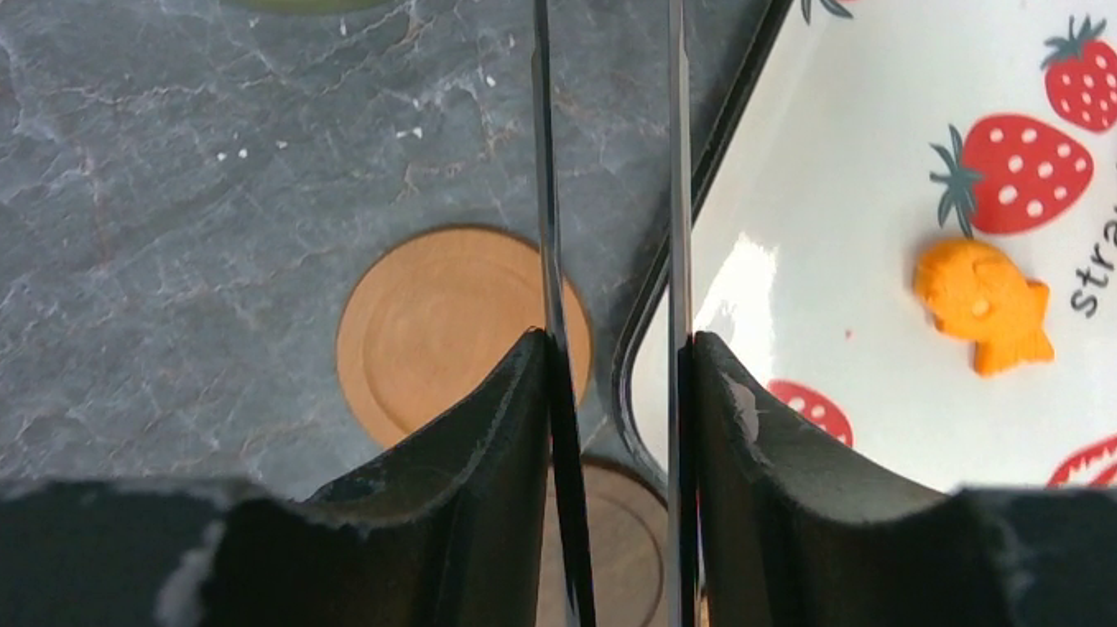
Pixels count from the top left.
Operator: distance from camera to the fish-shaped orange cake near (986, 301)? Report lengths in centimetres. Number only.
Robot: 26
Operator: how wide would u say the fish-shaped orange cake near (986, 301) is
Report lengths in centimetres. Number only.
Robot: 3
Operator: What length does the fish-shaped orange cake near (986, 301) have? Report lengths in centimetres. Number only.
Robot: 6
